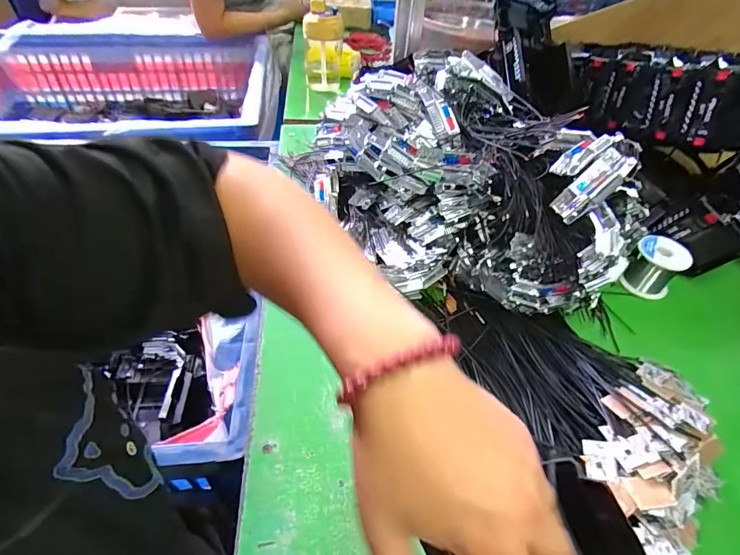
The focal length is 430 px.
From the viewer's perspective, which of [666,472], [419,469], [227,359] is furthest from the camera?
[227,359]

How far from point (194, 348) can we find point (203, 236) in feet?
2.056

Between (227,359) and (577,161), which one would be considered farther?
(227,359)

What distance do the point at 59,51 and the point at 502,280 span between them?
161.7 cm

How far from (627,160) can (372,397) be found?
17.47 inches

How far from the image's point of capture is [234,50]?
1.358m

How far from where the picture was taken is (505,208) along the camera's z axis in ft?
1.651

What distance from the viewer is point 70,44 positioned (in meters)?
1.366

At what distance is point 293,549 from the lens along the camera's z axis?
36.4 centimetres

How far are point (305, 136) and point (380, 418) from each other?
2.400ft

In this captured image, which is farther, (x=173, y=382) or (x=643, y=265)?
(x=173, y=382)

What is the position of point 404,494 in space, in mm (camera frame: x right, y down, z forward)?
(15, 93, 189)

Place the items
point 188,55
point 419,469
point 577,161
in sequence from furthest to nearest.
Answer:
point 188,55 > point 577,161 > point 419,469

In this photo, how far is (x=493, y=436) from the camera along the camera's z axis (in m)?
0.196

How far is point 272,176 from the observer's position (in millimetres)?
298

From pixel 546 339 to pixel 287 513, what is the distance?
0.332 m

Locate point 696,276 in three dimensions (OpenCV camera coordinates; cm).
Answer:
(45.8, -0.3, 60.8)

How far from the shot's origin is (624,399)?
0.431 metres

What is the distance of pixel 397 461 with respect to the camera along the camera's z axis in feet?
0.627

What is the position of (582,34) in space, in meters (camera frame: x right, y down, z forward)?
(0.394, -0.452, 0.783)

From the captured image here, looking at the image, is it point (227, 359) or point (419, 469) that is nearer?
point (419, 469)

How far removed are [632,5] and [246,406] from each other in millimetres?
943

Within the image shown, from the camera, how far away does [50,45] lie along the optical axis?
1.346 m
